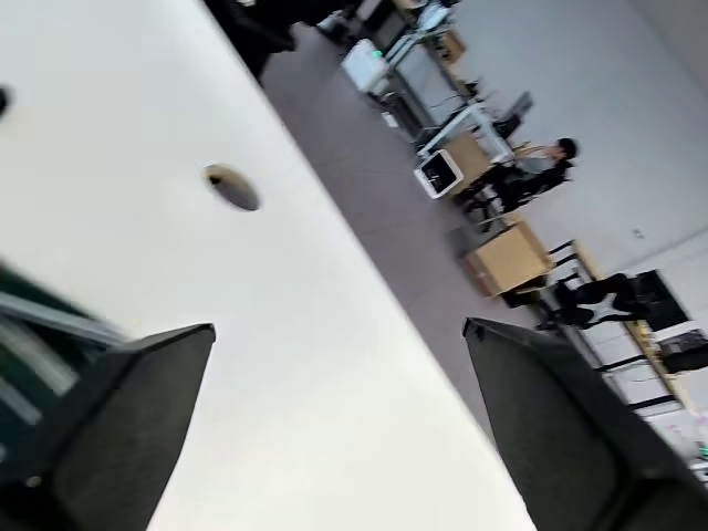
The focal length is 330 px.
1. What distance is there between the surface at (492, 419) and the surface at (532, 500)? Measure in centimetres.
about 2 cm
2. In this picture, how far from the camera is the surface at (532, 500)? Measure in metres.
about 0.07 m
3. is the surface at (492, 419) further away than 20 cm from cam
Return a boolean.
false
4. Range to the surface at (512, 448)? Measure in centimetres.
about 8 cm
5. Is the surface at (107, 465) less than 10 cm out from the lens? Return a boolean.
true
